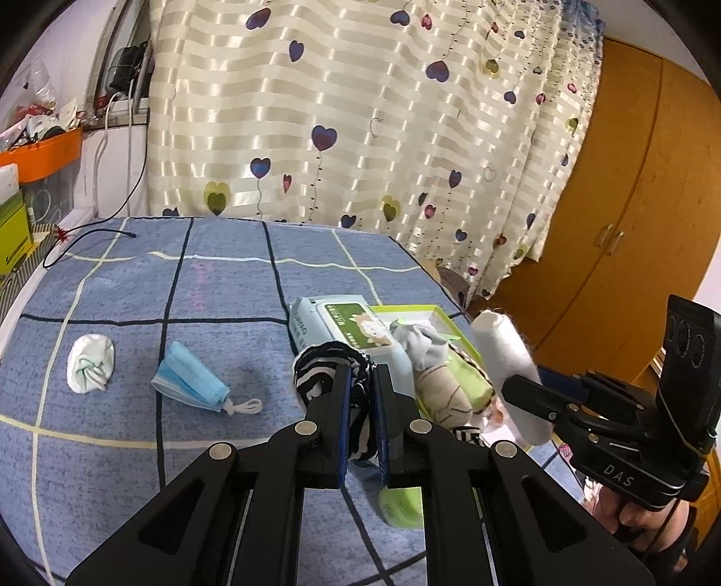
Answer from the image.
Less than 20 cm between the lens and the roll at (509, 360)? Format: JSON
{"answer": true}
How big is the depth gap between point (408, 195) and the worktop at (225, 288)? Give it in centimetres. Roughly is fine. Format: JSON
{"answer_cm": 36}
How far is point (134, 239) from where the picture was taken? Give it in centimetres. Roughly is fine. Format: JSON
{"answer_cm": 38}
